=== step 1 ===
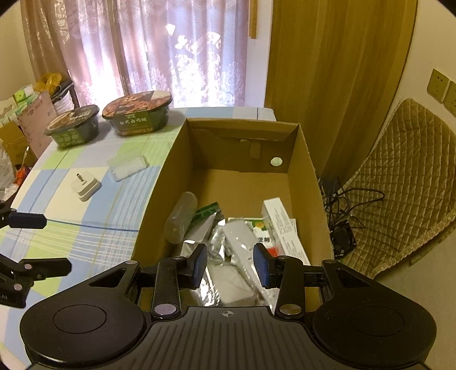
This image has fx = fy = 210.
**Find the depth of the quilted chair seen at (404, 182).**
Maybe 48.5 cm.

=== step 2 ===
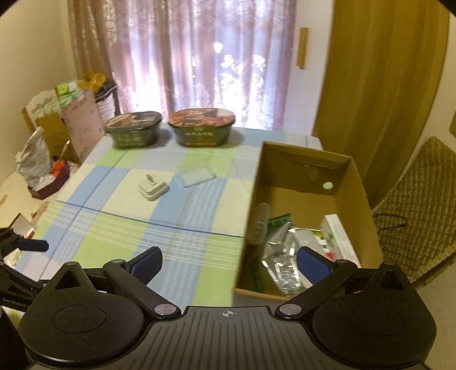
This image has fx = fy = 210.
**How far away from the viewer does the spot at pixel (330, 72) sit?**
It's 54.0 cm away.

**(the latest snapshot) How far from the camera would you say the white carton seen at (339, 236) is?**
The depth is 34.2 cm.

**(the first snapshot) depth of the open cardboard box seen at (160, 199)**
The camera is 27.8 cm from the open cardboard box seen at (160, 199).

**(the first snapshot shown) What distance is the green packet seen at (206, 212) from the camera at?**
Approximately 33.0 cm.

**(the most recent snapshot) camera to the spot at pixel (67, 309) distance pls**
Estimated at 4.4 cm.

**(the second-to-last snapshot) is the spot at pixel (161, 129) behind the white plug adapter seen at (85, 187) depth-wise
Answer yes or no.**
yes

